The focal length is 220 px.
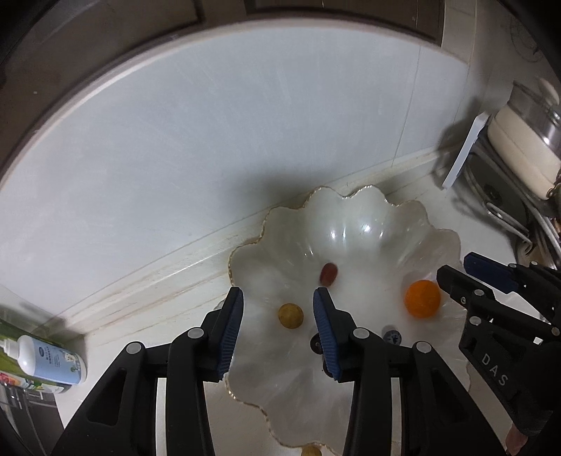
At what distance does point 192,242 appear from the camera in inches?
8.84

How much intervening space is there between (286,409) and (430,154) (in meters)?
0.44

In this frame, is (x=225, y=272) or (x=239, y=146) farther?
(x=225, y=272)

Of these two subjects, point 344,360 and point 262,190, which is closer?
point 344,360

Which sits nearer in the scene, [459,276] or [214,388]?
[459,276]

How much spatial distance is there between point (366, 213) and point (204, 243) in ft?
0.63

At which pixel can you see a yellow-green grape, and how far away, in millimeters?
[290, 315], 207 millimeters

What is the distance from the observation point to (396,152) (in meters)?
0.26

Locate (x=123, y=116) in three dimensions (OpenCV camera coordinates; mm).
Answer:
(-101, -79, 97)

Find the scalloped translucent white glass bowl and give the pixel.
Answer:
(350, 217)

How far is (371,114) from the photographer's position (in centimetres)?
19.1

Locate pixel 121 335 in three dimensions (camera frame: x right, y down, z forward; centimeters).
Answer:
(-22.5, 14.1, 22.6)

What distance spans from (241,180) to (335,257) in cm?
14.3

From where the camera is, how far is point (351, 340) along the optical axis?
0.07 m

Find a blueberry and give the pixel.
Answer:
[391,335]

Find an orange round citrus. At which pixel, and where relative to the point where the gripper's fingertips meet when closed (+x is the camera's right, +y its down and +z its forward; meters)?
[422,298], offset (0.156, 0.031, 0.058)

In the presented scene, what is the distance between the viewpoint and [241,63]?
0.11 meters

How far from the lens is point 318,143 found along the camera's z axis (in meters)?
0.20

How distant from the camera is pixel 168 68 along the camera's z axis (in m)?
0.09

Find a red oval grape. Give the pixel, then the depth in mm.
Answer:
(328, 273), 242 mm

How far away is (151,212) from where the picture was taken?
16.8 cm

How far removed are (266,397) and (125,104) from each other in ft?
0.81
